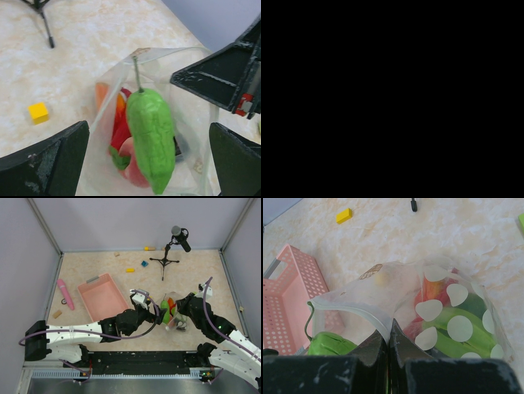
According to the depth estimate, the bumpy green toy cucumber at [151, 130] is 19 cm from the camera.
